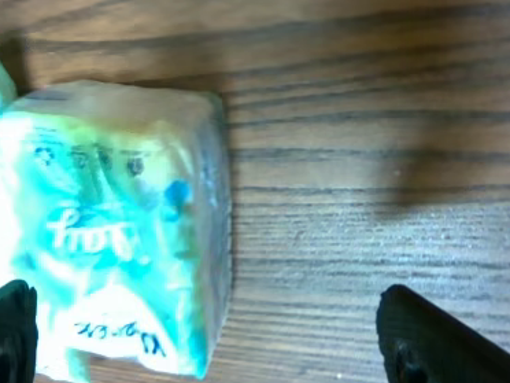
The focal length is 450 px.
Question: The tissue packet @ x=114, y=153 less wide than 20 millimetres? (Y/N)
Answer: N.

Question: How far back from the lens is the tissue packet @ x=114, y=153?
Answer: About 0.093 metres.

